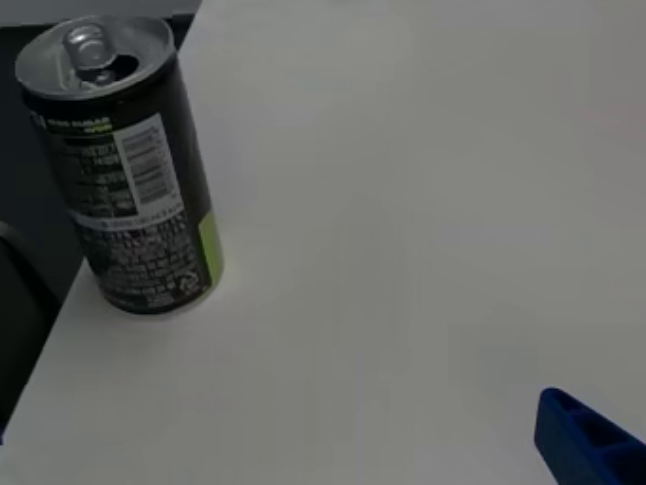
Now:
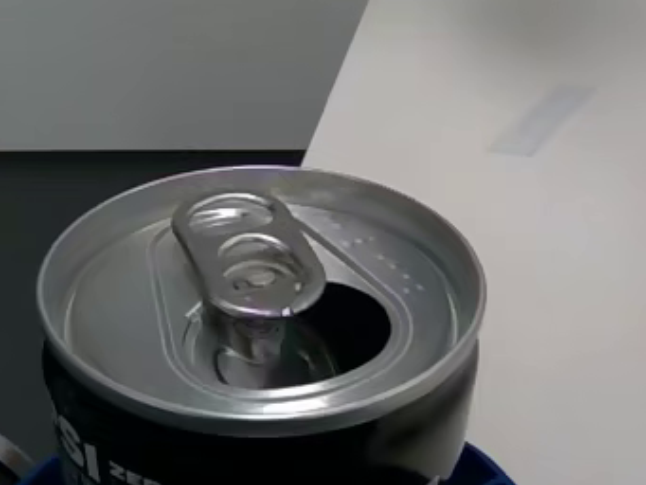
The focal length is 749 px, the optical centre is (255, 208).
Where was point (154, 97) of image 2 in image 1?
out of view
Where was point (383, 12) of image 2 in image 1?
out of view
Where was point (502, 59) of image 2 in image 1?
out of view
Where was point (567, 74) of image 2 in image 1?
out of view
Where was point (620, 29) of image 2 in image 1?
out of view
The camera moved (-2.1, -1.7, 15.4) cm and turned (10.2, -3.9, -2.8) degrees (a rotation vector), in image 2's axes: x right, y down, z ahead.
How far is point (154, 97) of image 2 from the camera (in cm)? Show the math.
Same point in image 1: out of view, so can't triangulate
Estimated depth: about 162.8 cm
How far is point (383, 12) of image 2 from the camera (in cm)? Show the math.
Same point in image 1: out of view, so can't triangulate
Estimated depth: about 47.2 cm
